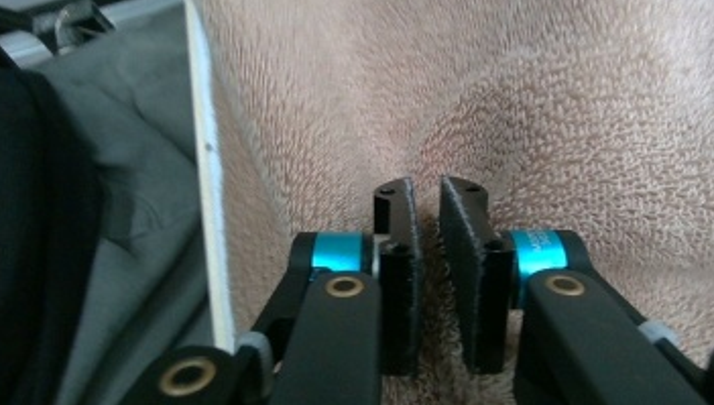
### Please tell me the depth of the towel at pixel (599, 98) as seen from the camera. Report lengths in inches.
Somewhere near 5.7 inches.

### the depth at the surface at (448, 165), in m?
0.145 meters or so.

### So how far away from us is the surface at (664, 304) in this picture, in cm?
I'd estimate 12.3 centimeters.

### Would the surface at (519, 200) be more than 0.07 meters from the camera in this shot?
yes

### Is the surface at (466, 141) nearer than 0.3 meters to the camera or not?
yes

